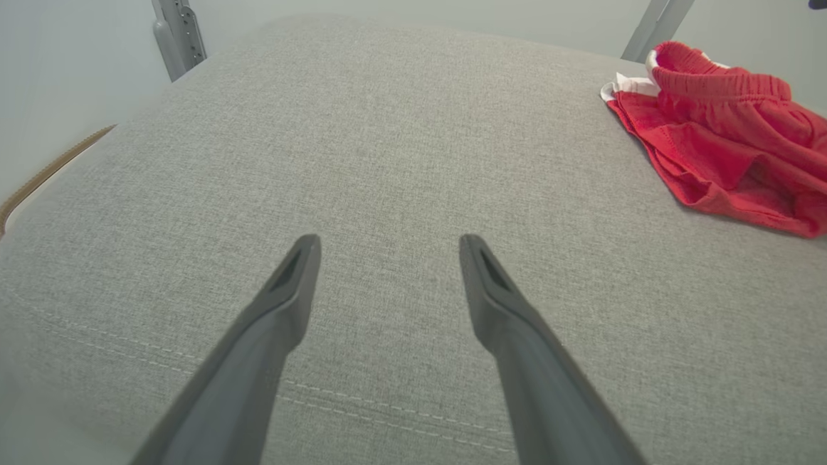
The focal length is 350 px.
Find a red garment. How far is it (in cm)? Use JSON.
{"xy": [721, 151], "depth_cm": 22.5}
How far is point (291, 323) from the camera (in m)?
0.079
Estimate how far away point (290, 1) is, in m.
0.752
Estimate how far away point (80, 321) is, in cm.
17.9
